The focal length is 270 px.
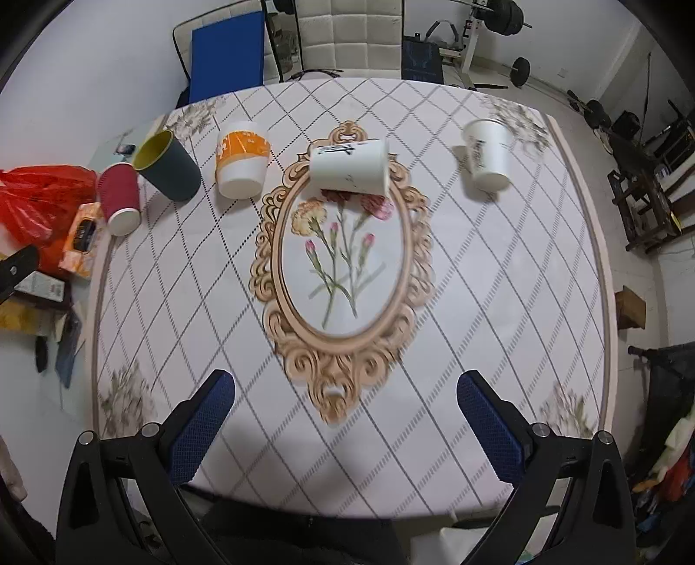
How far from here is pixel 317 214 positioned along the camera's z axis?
1.054ft

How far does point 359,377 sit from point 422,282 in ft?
0.42

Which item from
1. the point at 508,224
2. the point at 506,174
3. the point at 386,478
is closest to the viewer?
the point at 386,478

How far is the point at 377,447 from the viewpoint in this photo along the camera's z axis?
26.0 cm

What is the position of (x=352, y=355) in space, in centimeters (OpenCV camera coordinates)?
(0.8, 6.5, 28.4)

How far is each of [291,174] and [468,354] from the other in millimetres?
321

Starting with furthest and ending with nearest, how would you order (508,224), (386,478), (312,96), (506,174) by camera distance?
(312,96) > (508,224) > (506,174) > (386,478)

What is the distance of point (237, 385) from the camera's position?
0.927 feet

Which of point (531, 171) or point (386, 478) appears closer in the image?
point (386, 478)

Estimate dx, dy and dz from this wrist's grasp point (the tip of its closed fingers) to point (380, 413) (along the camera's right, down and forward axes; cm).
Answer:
(3.7, 9.1, 13.9)

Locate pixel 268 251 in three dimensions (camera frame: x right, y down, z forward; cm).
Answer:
(-9.4, -5.3, 31.6)

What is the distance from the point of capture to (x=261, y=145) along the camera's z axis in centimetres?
29.3

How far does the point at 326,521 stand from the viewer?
0.785 feet

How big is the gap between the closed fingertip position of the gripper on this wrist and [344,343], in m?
0.16

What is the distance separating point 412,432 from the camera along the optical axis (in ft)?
0.86

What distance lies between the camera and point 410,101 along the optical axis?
0.36 meters

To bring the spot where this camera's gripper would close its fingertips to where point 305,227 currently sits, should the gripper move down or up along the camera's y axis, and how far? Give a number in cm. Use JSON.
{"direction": "up", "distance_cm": 12.0}

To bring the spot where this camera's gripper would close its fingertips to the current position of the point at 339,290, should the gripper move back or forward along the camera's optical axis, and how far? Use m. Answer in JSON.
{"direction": "forward", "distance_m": 0.171}

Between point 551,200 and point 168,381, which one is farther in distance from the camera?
point 551,200

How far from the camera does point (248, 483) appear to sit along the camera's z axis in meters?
0.25

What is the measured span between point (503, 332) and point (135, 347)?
497 millimetres

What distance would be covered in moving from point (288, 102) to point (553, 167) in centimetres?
48.4

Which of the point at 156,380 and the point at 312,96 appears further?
the point at 312,96

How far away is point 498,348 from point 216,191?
433mm

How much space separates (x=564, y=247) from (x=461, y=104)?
304 millimetres

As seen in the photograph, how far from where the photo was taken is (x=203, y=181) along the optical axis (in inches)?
13.73

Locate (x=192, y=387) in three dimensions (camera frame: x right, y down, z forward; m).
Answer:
(-0.192, 0.115, 0.284)
